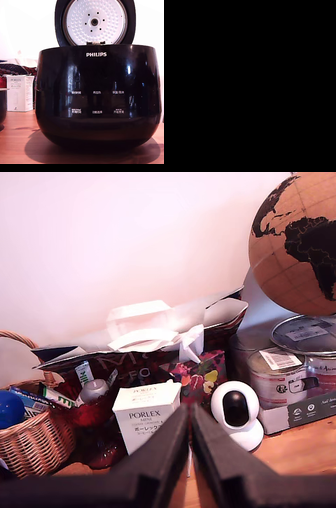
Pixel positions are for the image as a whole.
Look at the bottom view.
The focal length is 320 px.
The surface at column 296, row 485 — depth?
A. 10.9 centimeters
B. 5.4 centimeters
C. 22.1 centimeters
B. 5.4 centimeters
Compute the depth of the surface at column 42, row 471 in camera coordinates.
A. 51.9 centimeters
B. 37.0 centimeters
A. 51.9 centimeters
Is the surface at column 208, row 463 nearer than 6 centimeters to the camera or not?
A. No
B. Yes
A. No
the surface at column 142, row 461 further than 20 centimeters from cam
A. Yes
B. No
B. No
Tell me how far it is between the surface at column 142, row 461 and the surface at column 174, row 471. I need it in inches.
0.5 inches
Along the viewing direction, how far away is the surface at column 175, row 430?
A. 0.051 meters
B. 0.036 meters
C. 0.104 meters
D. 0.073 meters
C. 0.104 meters
